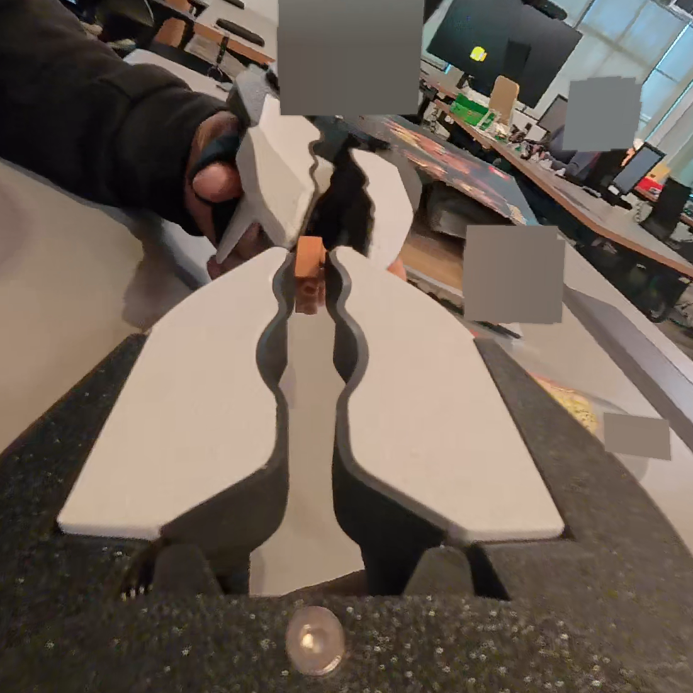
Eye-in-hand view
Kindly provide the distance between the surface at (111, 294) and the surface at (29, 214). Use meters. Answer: 0.078 m
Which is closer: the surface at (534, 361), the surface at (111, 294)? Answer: the surface at (111, 294)
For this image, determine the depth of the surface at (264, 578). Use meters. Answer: 0.190 m
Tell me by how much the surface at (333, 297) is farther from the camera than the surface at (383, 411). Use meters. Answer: 0.035 m
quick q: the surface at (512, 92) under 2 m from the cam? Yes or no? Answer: no
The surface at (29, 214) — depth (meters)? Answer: 0.275 m
